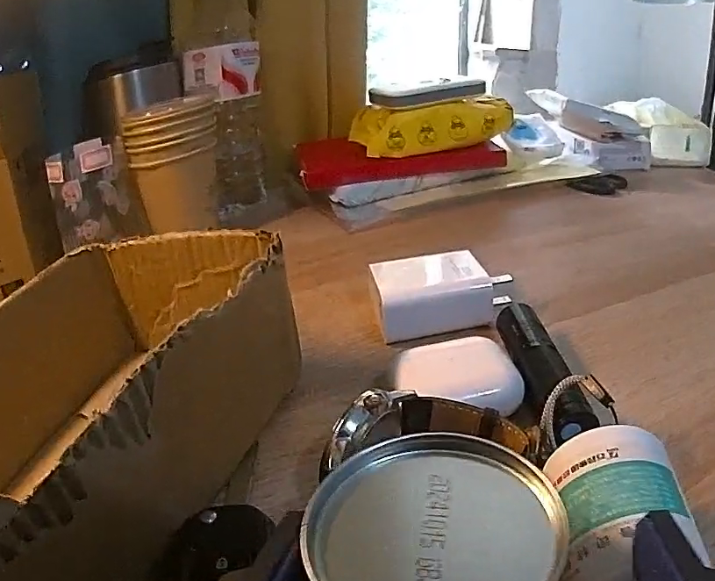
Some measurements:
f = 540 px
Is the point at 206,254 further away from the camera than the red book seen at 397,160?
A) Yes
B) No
B
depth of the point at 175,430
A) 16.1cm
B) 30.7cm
A
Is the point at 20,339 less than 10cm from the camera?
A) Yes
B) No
B
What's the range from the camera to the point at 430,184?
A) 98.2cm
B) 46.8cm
B
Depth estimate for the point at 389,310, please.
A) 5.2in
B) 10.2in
B
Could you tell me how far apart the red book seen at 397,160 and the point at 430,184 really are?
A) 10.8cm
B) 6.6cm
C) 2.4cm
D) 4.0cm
D
